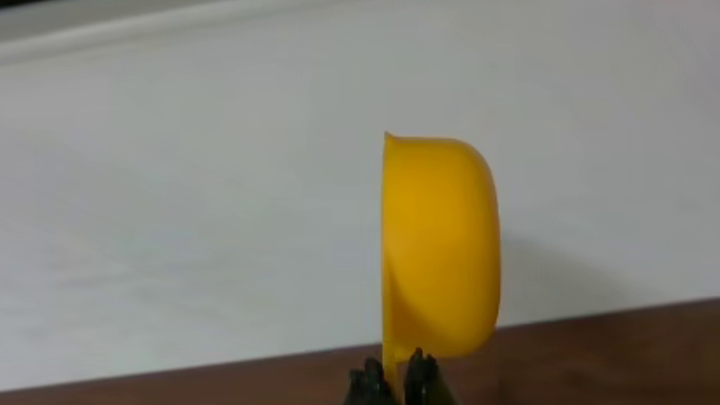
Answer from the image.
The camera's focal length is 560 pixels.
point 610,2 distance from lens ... 16 in
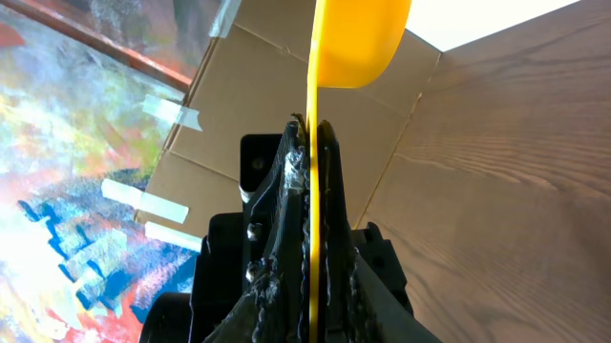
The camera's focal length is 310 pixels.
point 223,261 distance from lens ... 6 in
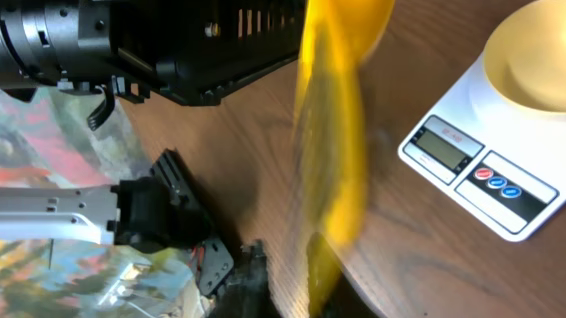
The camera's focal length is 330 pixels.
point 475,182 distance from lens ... 13 in
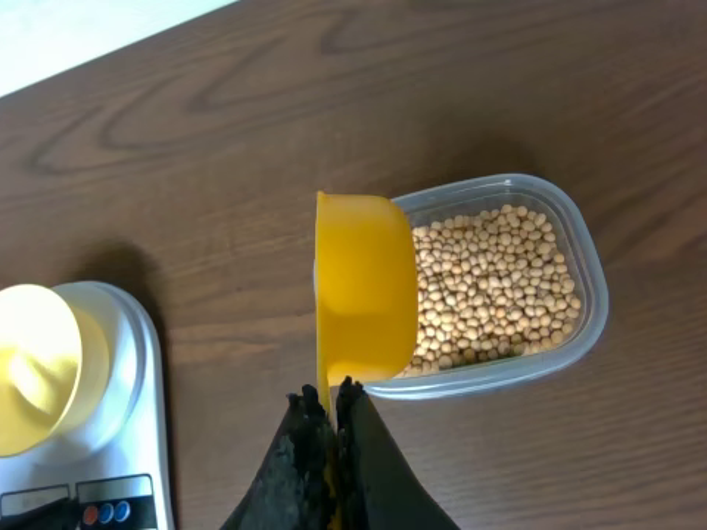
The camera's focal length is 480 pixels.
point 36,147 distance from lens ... 19 in
